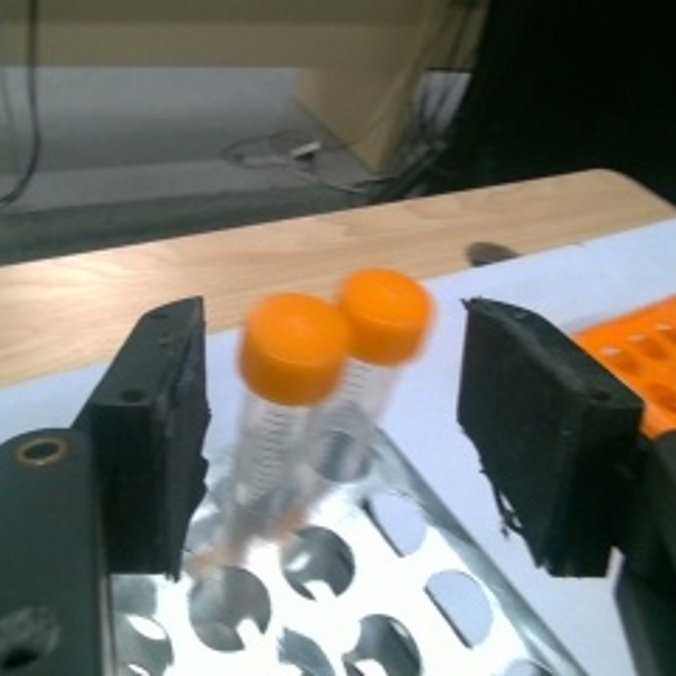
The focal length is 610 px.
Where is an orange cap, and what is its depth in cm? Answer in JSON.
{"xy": [297, 330], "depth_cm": 11.5}
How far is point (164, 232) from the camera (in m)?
1.516
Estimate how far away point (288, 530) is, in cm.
14.5
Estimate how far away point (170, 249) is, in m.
0.373
